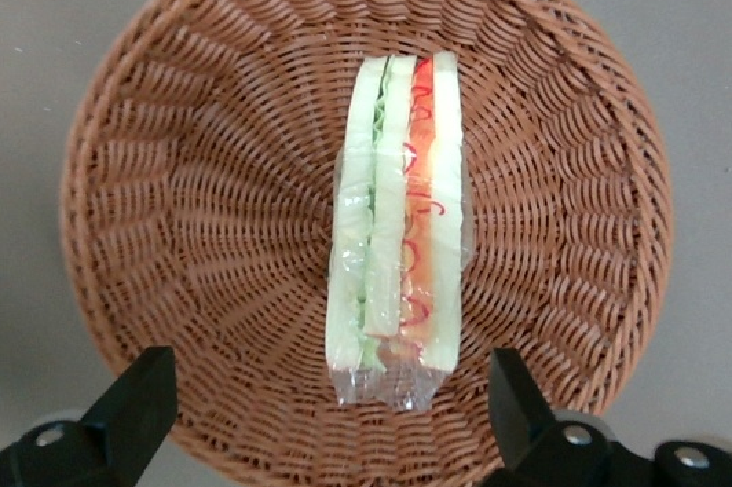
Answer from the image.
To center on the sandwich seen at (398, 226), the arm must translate right.
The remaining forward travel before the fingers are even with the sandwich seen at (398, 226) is 0.03 metres.
